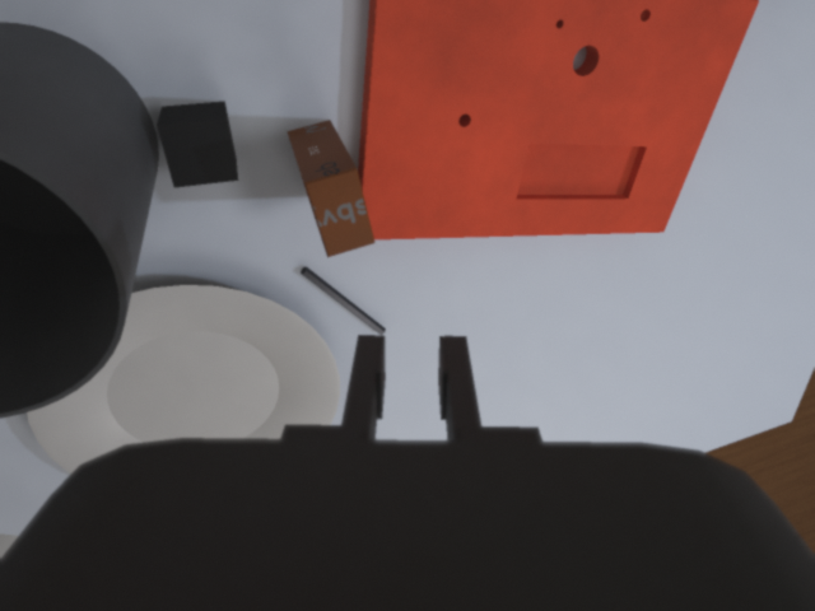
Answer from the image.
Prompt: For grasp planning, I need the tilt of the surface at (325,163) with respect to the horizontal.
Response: Roughly 90 deg

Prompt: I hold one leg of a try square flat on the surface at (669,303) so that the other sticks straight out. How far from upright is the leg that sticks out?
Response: Roughly 0 deg

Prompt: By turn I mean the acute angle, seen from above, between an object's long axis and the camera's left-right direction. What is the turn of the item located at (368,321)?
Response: Roughly 50 deg

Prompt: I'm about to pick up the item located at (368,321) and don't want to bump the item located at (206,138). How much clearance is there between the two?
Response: Roughly 3 in

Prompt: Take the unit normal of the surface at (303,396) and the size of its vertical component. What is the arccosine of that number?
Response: Roughly 15 deg

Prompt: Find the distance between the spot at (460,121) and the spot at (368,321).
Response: Roughly 5 in

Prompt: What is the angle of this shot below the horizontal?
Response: Roughly 51 deg

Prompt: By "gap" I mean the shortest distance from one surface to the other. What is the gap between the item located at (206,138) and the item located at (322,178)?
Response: Roughly 1 in

